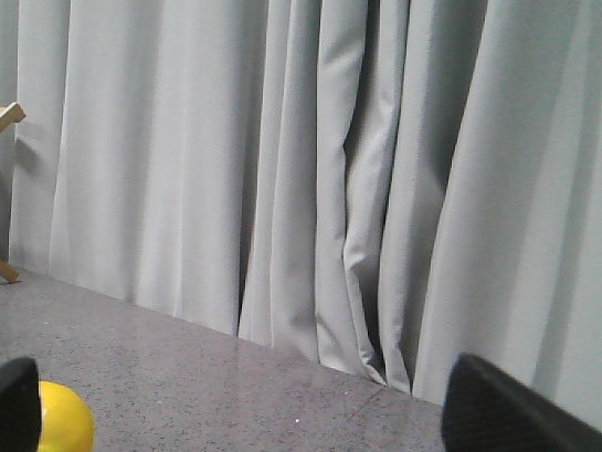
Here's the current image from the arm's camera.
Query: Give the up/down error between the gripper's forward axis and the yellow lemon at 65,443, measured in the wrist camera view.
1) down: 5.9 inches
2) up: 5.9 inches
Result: 1)
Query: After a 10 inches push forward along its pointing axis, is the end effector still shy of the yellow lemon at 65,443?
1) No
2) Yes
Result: 1)
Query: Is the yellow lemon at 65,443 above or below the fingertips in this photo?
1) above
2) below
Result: 2)
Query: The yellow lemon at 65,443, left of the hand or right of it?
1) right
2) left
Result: 2)
